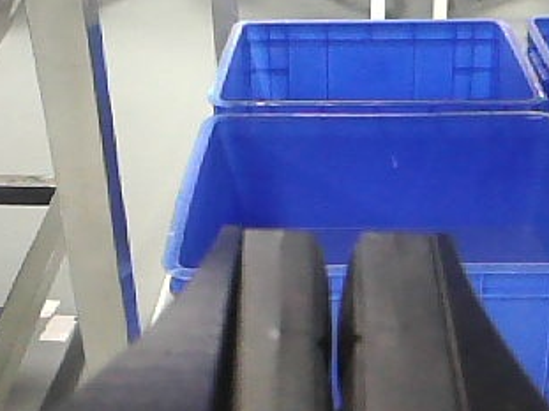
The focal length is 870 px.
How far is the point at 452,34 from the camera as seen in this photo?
1300 mm

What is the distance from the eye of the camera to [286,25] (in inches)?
51.31

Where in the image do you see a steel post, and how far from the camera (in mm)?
(75, 122), 612 mm

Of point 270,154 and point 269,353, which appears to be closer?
point 269,353

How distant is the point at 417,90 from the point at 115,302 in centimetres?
78.5

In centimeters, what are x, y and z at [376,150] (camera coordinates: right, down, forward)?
(12.0, -6.4, 102.8)

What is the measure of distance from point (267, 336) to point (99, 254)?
1.916ft

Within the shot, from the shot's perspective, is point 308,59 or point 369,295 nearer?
point 369,295

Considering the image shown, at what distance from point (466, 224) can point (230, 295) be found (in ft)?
3.260

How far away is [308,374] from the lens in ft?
0.297

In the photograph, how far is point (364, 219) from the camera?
1.067m

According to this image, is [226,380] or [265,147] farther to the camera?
[265,147]

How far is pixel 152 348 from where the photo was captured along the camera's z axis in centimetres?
9.0

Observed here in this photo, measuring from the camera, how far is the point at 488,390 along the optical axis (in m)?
0.084

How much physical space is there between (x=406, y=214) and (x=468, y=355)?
0.984 m

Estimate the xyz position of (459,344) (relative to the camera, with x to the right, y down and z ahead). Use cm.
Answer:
(1.9, 1.4, 9.0)

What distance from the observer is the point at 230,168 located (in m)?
1.032

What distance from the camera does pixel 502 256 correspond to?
1.014m
